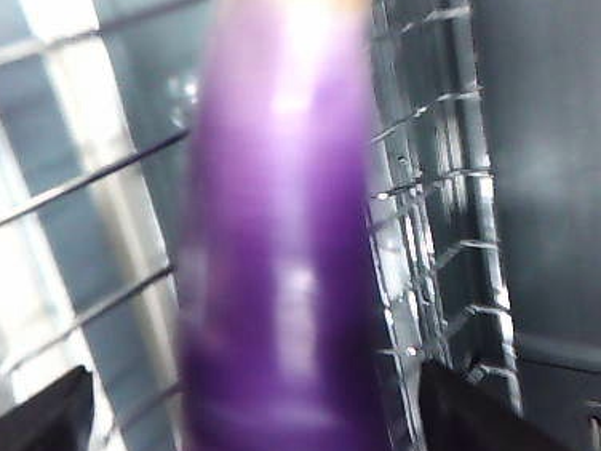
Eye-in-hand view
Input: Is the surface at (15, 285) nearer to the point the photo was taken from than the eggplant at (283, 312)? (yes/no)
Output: no
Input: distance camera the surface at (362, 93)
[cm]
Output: Depth: 10.2 centimetres.
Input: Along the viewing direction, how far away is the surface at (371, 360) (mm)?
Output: About 108 millimetres from the camera.
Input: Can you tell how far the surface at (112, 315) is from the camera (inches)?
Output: I'd estimate 8.3 inches.
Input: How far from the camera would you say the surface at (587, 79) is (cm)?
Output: It's roughly 26.2 centimetres from the lens.
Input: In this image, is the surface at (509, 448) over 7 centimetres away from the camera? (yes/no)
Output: yes
